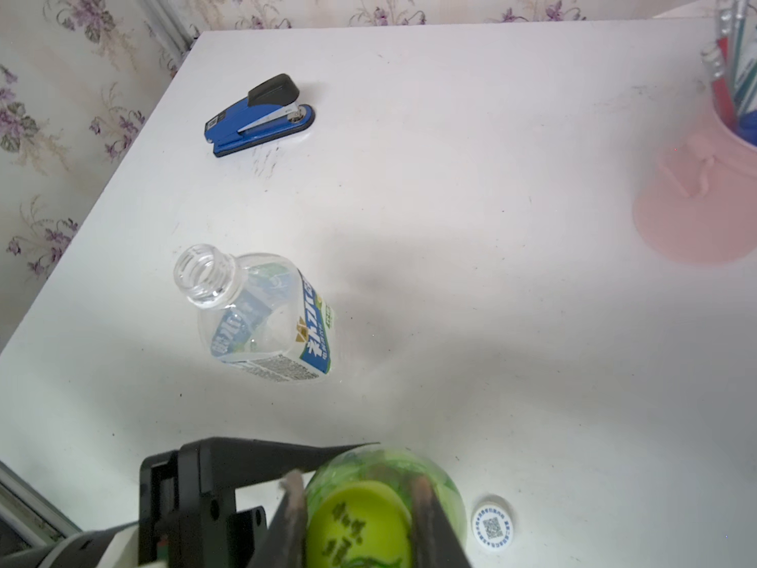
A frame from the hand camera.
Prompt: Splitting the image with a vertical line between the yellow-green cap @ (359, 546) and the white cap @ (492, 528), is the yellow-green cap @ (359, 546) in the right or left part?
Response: left

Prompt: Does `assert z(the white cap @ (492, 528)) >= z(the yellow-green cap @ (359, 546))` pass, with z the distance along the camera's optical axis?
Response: yes

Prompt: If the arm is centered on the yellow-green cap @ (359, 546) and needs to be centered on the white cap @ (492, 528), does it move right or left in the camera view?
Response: right

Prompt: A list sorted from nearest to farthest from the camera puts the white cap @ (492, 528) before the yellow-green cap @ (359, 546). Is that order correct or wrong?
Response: wrong

